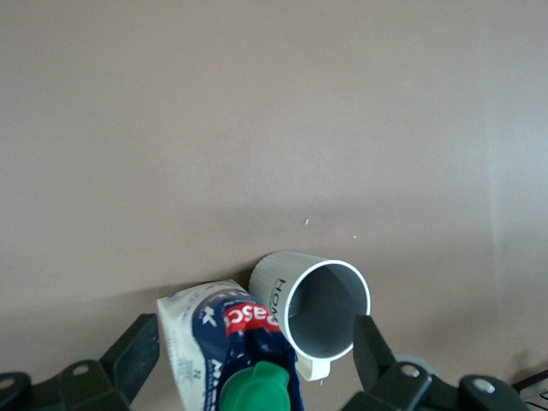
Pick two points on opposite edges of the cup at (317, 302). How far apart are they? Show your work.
Real size ≈ 10.5 cm
Edges: (285, 251), (348, 351)
Apparent size = sqrt((348 - 285)^2 + (351 - 251)^2) = 118 px
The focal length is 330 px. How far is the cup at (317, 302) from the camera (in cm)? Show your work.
Depth = focal length * real size / apparent size = 330 * 10.5 / 118 = 29.4 cm
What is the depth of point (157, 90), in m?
0.304
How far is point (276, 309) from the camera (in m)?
0.265
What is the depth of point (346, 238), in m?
0.385
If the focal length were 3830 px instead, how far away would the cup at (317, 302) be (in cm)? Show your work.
Depth = focal length * real size / apparent size = 3830 * 10.5 / 118 = 340.8 cm
